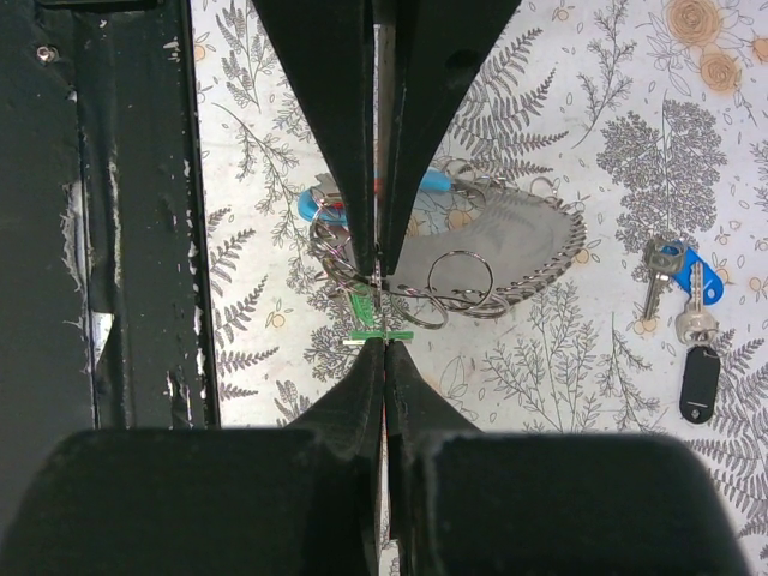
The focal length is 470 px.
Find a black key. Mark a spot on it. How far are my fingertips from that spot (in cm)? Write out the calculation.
Where the fingertips would meet: pixel (386, 352), depth ≈ 14.9 cm
Black key: pixel (702, 363), depth ≈ 29.2 cm
Ahead = object depth − fingertip depth = 29.2 − 14.9 = 14.3 cm
Right of the fingertips ≈ 19.8 cm
Down from the fingertips ≈ 2.5 cm
Total distance = √(ahead² + right² + down²) = √(14.3² + 19.8² + 2.5²) = 24.6 cm
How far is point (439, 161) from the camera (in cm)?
29.2
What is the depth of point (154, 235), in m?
0.274
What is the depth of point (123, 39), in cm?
28.3
